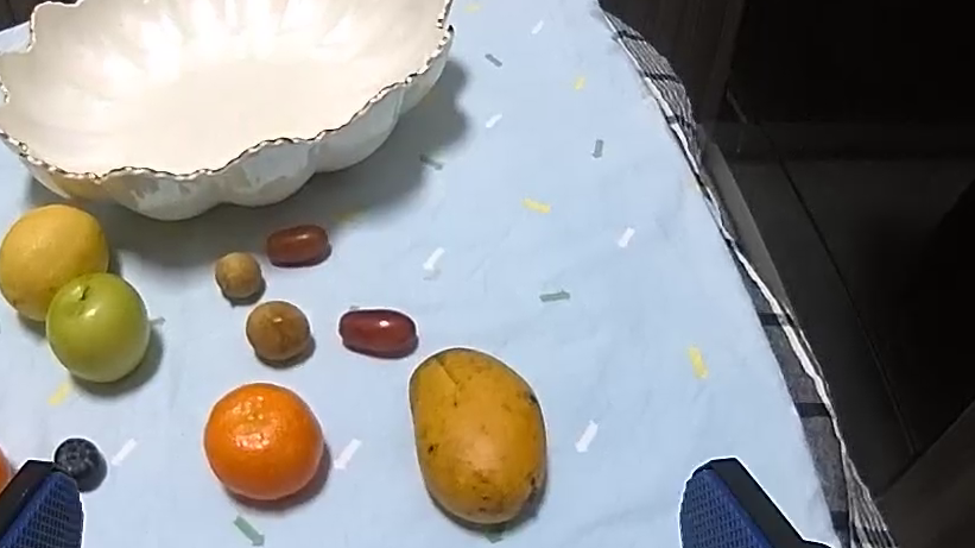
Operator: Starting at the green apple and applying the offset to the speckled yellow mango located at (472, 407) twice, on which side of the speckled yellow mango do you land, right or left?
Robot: Right
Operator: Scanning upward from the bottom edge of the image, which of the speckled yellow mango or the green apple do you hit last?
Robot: The green apple
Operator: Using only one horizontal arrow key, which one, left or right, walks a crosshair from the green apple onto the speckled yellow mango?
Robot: Right
